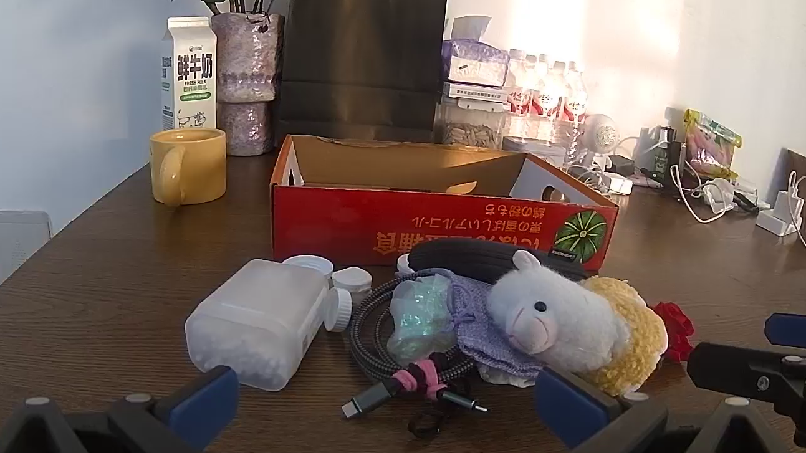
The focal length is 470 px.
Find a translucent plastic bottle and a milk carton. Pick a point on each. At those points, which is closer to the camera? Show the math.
Translucent plastic bottle: at (257, 326), depth: about 24.7 cm
Milk carton: at (189, 73), depth: about 62.0 cm
Comparison: 24.7 < 62.0
Answer: translucent plastic bottle
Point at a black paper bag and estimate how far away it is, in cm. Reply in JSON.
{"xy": [366, 58], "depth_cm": 70.3}
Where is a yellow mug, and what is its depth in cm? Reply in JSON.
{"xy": [189, 164], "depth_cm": 48.8}
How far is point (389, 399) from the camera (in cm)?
24.5
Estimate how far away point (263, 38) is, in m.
0.664
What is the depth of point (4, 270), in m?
0.869
